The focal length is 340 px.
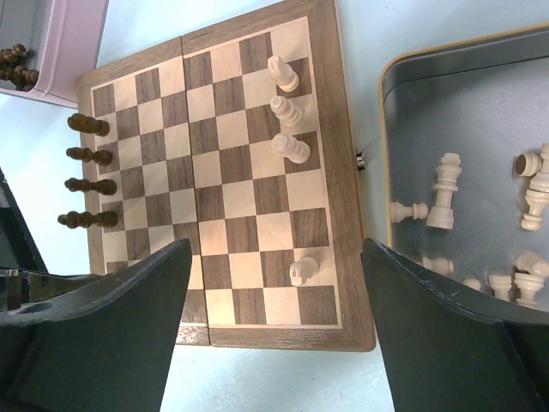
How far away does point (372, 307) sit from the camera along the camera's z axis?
0.438 ft

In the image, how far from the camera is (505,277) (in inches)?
8.84

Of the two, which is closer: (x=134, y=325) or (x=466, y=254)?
(x=134, y=325)

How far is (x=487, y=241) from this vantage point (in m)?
0.239

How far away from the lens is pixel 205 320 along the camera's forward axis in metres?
0.298

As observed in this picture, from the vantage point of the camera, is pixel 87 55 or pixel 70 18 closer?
pixel 70 18

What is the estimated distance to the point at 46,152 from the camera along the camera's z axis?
412 millimetres

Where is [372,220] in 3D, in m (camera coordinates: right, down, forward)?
(0.076, 0.010, 0.270)

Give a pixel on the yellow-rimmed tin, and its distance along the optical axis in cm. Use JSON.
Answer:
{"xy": [383, 129], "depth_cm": 21.4}

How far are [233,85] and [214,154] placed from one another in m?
0.061

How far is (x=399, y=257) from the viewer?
0.378 ft

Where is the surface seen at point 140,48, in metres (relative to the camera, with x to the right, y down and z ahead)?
(-0.149, -0.172, 0.359)

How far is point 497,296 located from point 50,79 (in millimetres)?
447

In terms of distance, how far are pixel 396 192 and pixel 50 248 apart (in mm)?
406

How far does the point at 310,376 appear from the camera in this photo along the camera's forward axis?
289 mm

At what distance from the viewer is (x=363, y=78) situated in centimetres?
27.5

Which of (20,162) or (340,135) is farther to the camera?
(20,162)

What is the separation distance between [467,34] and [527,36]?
0.063m
